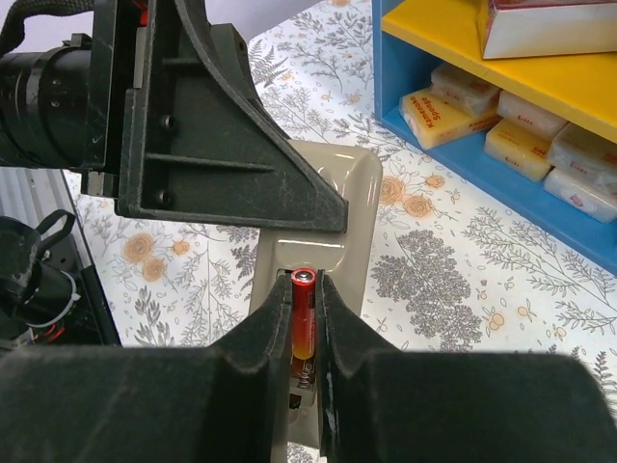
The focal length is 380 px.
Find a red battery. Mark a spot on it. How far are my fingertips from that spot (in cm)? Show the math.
Where the fingertips would meet: pixel (305, 284), depth: about 14.9 cm
Red battery: pixel (303, 277), depth: about 13.7 cm
Forward = object depth - fingertip depth = 13.7 - 14.9 = -1.2 cm
Right of the fingertips: about -0.1 cm
Down from the fingertips: about -0.4 cm
Total distance = sqrt(forward^2 + right^2 + down^2) = sqrt((-1.2)^2 + (-0.1)^2 + (-0.4)^2) = 1.3 cm
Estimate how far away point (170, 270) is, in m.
0.431
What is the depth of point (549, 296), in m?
0.349
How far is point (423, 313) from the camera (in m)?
0.361
